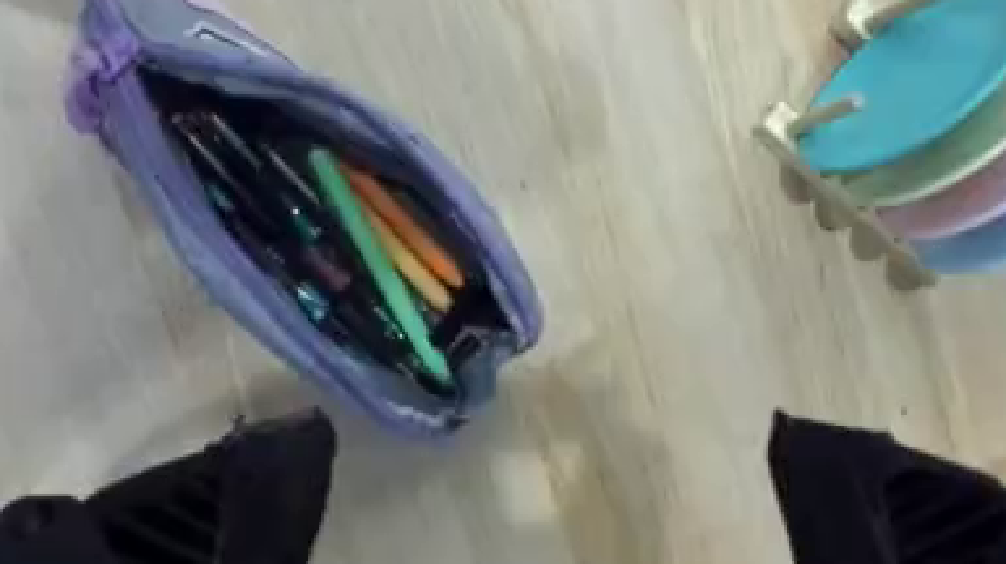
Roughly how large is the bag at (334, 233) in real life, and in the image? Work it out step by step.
Actual size ≈ 19.6 cm
Edge pixels: (82, 32), (500, 366)
Size in pixels = √((500 − 82)² + (366 − 32)²) = 535 px
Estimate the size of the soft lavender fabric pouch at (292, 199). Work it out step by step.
Actual size ≈ 19.8 cm
Edge pixels: (81, 28), (499, 367)
Size in pixels = √((499 − 81)² + (367 − 28)²) = 538 px
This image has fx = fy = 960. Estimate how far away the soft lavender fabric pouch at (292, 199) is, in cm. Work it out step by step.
Distance = focal length × actual size ÷ size in pixels = 960 × 19.8 ÷ 538 = 35.3 cm
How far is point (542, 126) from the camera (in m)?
0.450
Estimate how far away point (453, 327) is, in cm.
41.6
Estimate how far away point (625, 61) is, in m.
0.459
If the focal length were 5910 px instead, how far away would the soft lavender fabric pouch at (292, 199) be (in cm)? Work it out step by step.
Distance = focal length × actual size ÷ size in pixels = 5910 × 19.8 ÷ 538 = 217.5 cm
